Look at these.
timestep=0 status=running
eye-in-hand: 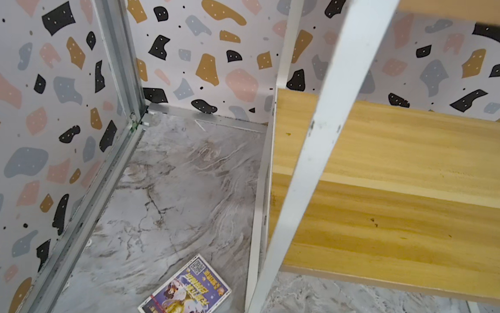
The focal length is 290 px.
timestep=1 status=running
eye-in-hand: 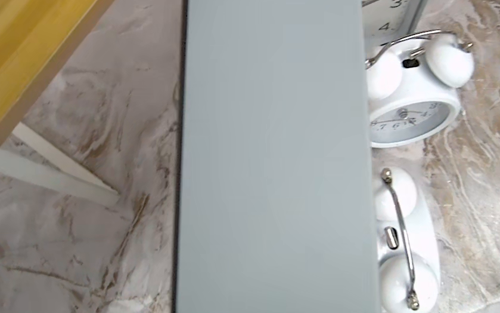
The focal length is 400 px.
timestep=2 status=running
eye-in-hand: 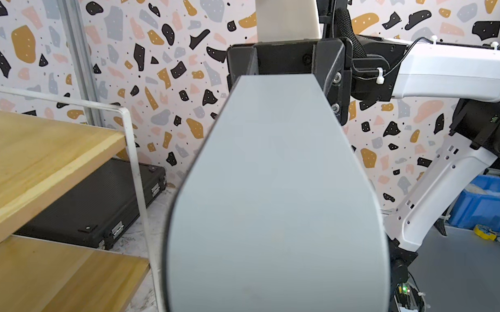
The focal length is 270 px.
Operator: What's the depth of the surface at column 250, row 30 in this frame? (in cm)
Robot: 69.7 cm.
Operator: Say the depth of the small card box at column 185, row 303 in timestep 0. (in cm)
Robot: 30.9 cm.
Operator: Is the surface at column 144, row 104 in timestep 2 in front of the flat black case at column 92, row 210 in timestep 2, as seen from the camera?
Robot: Nope.
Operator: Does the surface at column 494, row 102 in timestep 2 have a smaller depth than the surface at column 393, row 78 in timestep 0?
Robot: Yep.
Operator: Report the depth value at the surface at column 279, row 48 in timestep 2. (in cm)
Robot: 22.1 cm.
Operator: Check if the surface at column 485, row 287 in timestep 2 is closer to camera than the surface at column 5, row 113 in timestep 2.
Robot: Nope.
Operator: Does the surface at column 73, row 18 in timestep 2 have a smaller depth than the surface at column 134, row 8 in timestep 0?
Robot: Nope.
